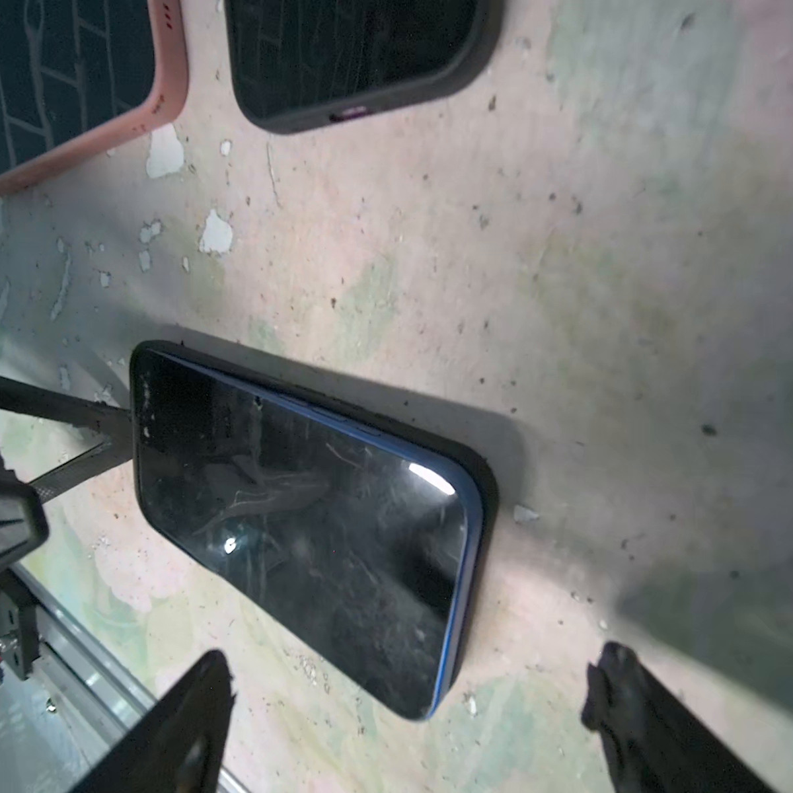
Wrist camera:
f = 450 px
1. From the camera's view, the space between the pink phone at (62, 75) and the blue phone at (336, 519) lies on which side of the blue phone at (336, 519), left or right?
[A] right
[B] left
[B]
2. Suppose a camera move to centre the pink phone at (62, 75) is too large. Which side of centre will the pink phone at (62, 75) end up on, right or left?
[A] right
[B] left
[A]
